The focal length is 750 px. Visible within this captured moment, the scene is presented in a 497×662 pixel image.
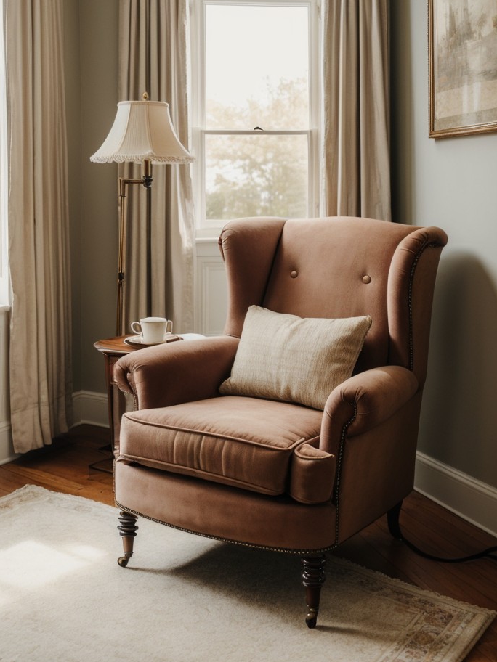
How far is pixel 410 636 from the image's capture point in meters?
1.98

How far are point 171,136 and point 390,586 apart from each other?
1.82 meters

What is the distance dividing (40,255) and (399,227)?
162cm

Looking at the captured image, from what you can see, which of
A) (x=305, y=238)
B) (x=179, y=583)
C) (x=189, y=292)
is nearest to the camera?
(x=179, y=583)

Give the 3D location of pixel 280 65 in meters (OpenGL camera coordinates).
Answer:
(0.15, 1.25, -3.52)

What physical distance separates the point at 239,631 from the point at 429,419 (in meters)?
1.33

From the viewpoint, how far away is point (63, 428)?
3.61 metres

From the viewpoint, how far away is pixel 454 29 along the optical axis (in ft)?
8.95

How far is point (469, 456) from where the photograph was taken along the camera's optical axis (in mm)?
2782

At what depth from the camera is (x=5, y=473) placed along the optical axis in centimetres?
318

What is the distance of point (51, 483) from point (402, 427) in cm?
151

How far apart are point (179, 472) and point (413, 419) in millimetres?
807

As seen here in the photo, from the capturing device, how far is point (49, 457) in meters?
3.39

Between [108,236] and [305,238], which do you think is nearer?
[305,238]

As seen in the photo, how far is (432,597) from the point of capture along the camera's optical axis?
218cm

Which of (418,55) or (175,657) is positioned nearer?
(175,657)

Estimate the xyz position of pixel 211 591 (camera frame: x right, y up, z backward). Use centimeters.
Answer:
(-11, -76, -220)

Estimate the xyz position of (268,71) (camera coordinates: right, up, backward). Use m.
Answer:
(0.09, 1.23, -3.52)

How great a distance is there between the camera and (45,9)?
10.7 feet

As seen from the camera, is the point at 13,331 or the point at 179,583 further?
the point at 13,331

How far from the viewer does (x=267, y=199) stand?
11.7 feet

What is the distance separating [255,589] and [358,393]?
0.69 metres

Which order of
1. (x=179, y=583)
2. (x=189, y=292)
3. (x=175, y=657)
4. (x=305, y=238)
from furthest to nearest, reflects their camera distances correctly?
(x=189, y=292), (x=305, y=238), (x=179, y=583), (x=175, y=657)
